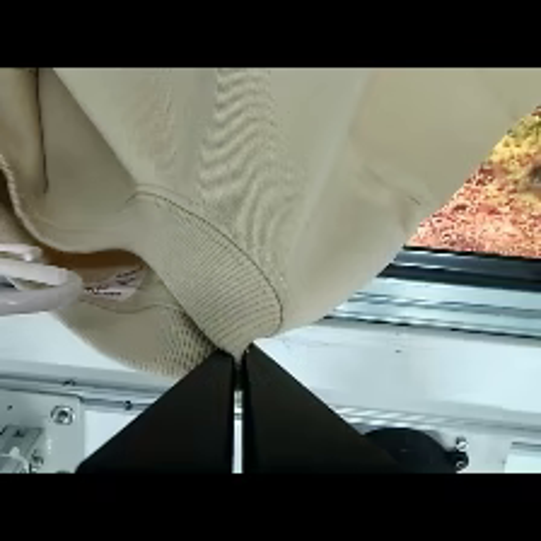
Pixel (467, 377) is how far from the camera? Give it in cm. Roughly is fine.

approx. 46 cm

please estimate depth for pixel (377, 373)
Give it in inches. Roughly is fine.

approx. 18 in

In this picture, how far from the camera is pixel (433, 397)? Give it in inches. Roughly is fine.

approx. 18 in

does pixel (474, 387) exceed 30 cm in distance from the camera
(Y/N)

Y

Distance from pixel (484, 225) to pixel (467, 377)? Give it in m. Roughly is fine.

approx. 0.13 m

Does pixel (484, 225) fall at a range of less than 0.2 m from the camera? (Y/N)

N

